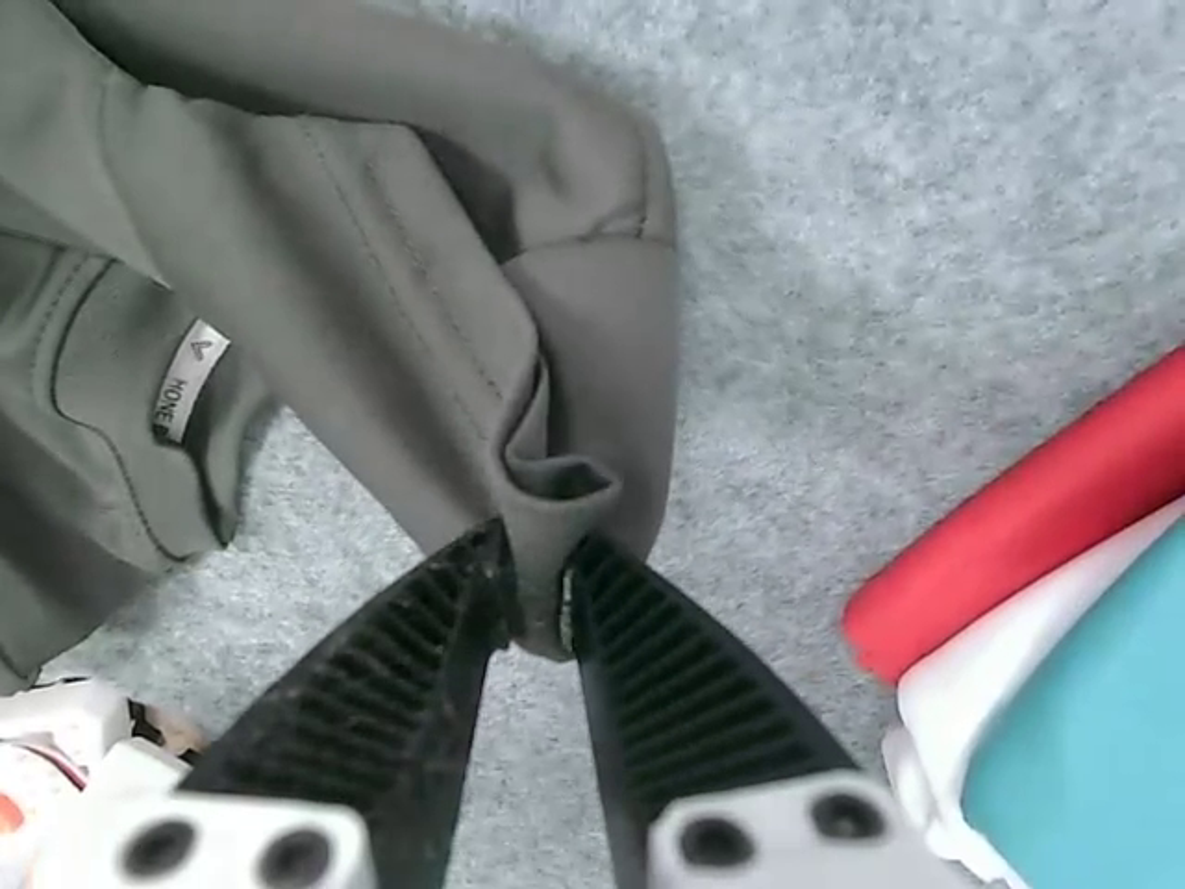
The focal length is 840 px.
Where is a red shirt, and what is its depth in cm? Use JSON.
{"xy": [1011, 539], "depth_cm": 18.2}
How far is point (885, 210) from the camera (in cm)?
16.4
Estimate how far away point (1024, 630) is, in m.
0.172
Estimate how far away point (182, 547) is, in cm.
21.4
